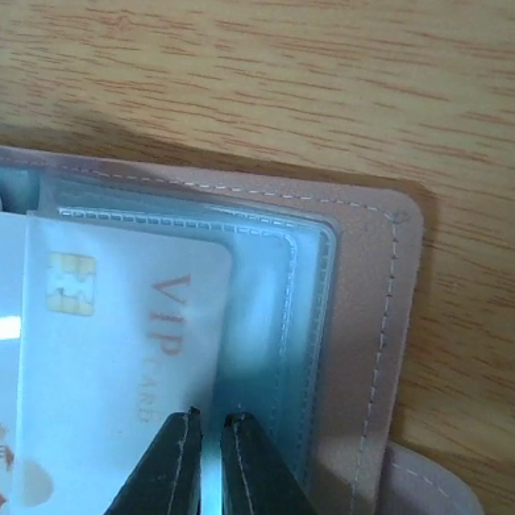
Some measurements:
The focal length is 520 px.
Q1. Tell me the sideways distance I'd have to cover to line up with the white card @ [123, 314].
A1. Around 16mm to the left.

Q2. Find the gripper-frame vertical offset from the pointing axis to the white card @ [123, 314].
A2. Jog 23mm up.

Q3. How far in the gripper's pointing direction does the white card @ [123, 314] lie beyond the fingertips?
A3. 7mm in the pointing direction.

